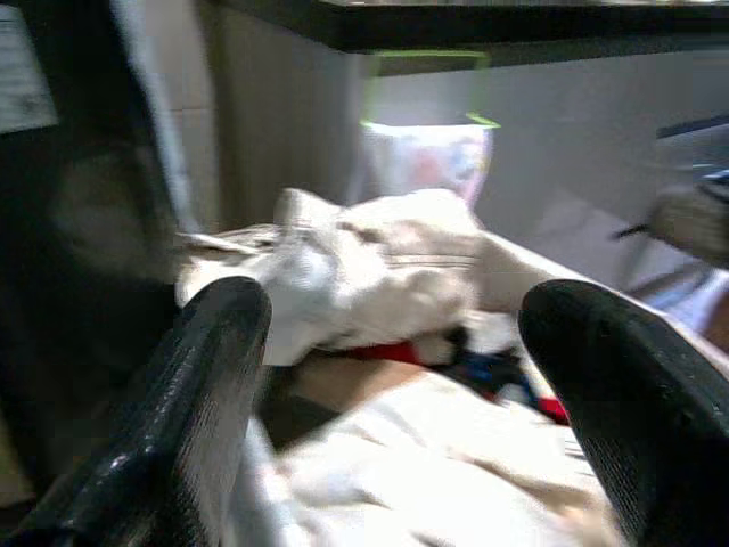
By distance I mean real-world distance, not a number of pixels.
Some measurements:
pixel (169, 163) to pixel (222, 169) straight line:
832 millimetres.
measured depth of pixel (248, 303):
93 millimetres.
pixel (575, 308)/pixel (319, 385) closer to camera:
Pixel (575, 308).
estimated depth of pixel (222, 169):
1086 millimetres.
camera range to pixel (169, 163):
299 millimetres.
pixel (358, 233) depth (from camera):
334 millimetres.
true distance pixel (358, 233) to pixel (575, 308):
255 millimetres.
pixel (342, 350) camera distance:
361 millimetres.
